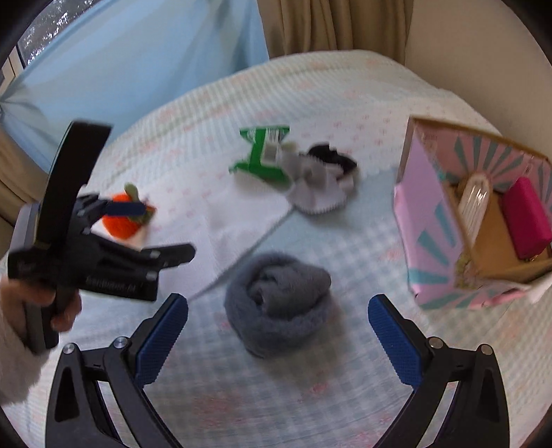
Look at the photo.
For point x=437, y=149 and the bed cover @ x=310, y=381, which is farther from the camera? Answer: point x=437, y=149
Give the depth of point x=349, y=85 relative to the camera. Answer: 408 mm
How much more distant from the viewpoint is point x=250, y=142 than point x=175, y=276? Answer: 78 mm
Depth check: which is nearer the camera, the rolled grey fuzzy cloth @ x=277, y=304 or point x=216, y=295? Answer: the rolled grey fuzzy cloth @ x=277, y=304
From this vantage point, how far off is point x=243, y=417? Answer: 140 mm
